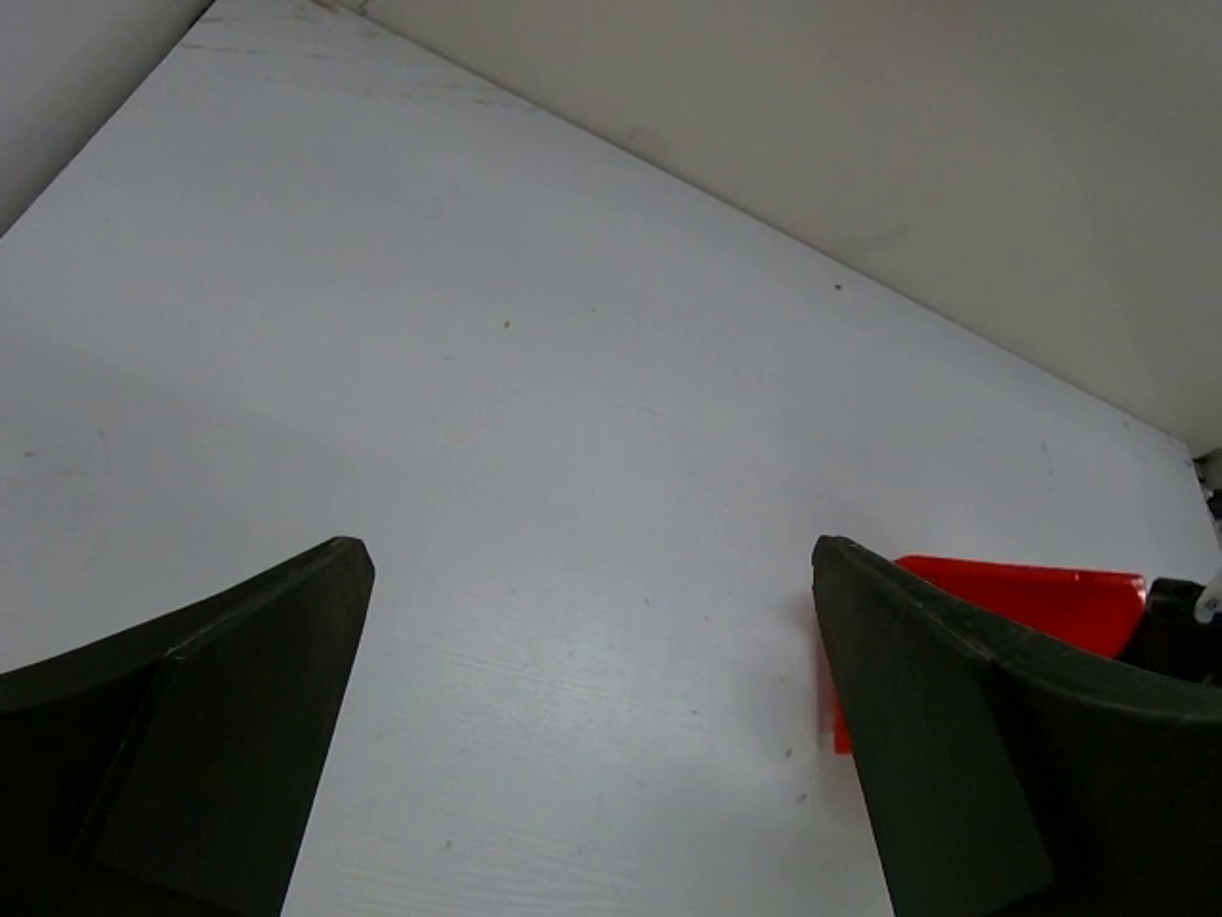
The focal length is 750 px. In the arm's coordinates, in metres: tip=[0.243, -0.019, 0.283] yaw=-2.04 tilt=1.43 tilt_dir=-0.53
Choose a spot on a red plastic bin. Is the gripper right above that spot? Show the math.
Red plastic bin: pixel (1089, 610)
Spot straight below the gripper: (377, 761)
Error right in the picture ≈ 0.401 m
Error up in the picture ≈ 0.096 m
Picture right, in the arm's axes = (cos(yaw), sin(yaw)) = (cos(-2.04), sin(-2.04)) = (-0.452, -0.892)
Picture up, in the arm's axes = (-sin(yaw), cos(yaw)) = (0.892, -0.452)
Move = error right × picture right + error up × picture up = 0.401 × (-0.452, -0.892) + 0.096 × (0.892, -0.452) = (-0.096, -0.401) m
Goal = tip + move = (0.243, -0.019) + (-0.096, -0.401) = (0.147, -0.420) m
Distance to move = √((-0.096)² + (-0.401)²) = 0.412 m
Lined up (within 0.02 m)? 0.412 ≥ 0.02, so no
